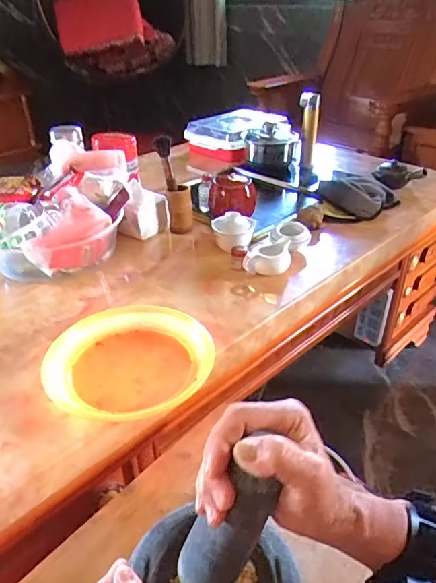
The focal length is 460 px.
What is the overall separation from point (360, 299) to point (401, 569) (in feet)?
2.580

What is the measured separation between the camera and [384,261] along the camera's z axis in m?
1.028

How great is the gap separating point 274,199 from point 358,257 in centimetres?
38.4

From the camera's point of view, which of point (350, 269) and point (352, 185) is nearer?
point (350, 269)

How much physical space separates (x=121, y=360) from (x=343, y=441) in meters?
0.803

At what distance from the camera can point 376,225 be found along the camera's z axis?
3.405ft

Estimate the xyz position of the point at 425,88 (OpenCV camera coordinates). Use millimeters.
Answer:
(982, -959, 2172)

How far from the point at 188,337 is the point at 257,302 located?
15.4 cm

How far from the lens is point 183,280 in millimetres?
839

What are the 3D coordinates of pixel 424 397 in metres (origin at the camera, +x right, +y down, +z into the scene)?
(0.609, 0.311, 1.361)

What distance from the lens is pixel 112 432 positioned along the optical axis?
1.861ft

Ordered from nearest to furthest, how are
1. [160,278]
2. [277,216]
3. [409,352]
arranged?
[160,278] < [277,216] < [409,352]

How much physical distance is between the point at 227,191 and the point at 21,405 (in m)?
0.625

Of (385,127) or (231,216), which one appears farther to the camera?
(385,127)

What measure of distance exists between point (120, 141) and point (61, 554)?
0.909m

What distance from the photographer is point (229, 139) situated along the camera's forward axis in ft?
4.659

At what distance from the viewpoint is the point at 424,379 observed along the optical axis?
145.7 centimetres

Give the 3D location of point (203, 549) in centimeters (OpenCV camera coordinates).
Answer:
(-1.0, 18.3, 32.9)

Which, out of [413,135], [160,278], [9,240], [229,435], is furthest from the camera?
[413,135]

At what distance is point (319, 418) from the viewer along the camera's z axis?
1.276 metres

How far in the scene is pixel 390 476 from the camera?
1187mm

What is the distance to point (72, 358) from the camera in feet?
2.140

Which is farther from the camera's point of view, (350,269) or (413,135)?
(413,135)
